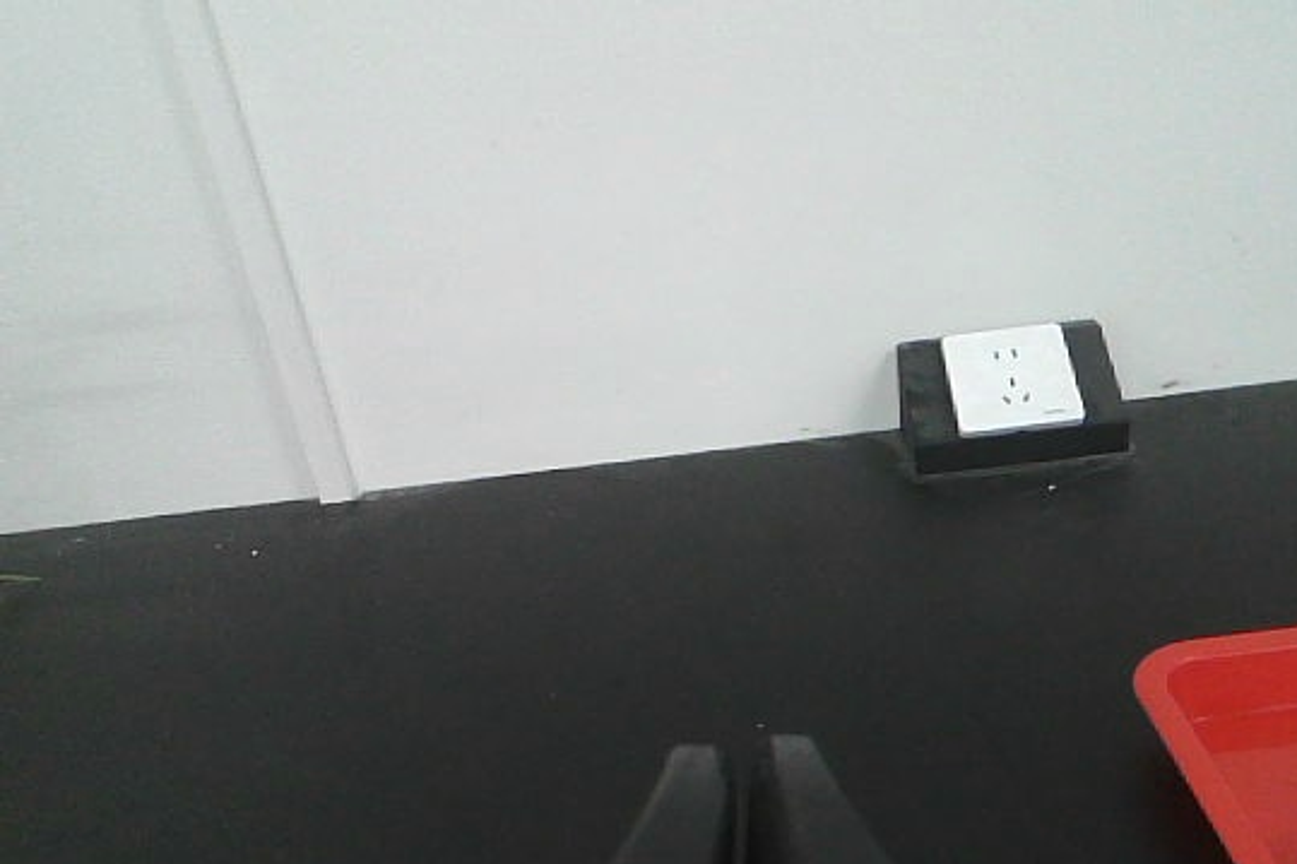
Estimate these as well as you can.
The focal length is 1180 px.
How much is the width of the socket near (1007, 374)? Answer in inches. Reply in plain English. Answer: It's about 3.4 inches across.
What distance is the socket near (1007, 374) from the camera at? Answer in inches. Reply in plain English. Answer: It's roughly 32.7 inches from the lens.
